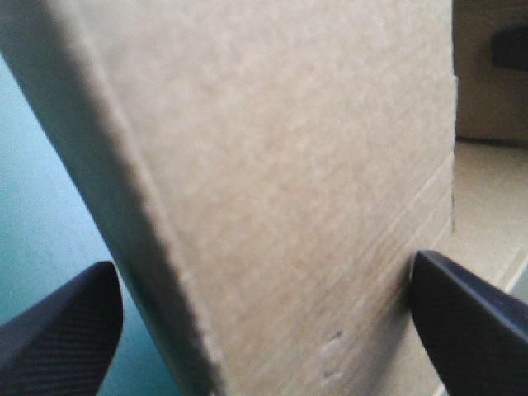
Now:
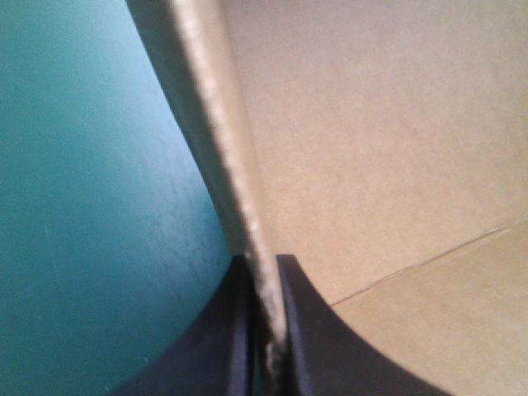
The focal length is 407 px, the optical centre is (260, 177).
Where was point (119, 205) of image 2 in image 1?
[30, 292]
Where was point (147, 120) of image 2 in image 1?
[52, 218]
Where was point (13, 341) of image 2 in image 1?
out of view
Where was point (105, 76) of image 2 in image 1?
[13, 187]
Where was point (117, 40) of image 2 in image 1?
[23, 157]
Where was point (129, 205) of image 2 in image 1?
[40, 290]
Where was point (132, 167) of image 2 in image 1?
[40, 258]
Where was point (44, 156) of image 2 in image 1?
out of view
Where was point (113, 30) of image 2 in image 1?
[19, 151]
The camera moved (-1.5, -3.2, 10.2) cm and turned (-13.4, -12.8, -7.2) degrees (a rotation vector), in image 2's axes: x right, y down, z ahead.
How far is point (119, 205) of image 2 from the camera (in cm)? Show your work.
In image 1: (30, 292)
Lens distortion: small
Without the rotation = (30, 292) rotated by (13.4, 12.8, 7.2) degrees = (138, 167)
Shift in y = 167 - 205 = -38 px
Pixels from centre = 167 - 177 = -10 px
Depth = (focal length * move down - pixels from centre * move ahead) / shift = (407 * (-3.2) - (-10) * 10.2) / (-38) = (-1302.4 - (-102)) / (-38) = -1200.4 / (-38) = 31.6 cm
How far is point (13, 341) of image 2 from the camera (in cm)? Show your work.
In image 1: out of view, so can't triangulate
Depth by eye ≈ 27.5 cm
